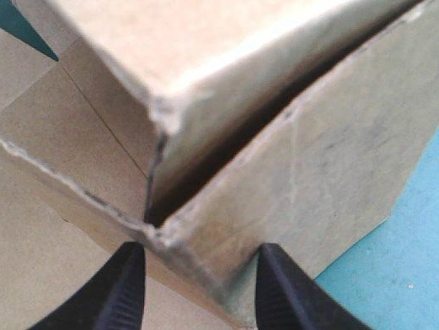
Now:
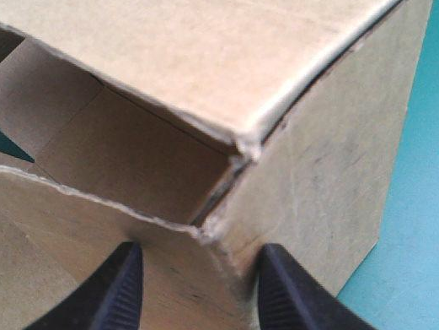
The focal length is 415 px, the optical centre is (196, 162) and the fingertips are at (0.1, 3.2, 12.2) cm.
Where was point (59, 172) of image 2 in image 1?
[81, 76]
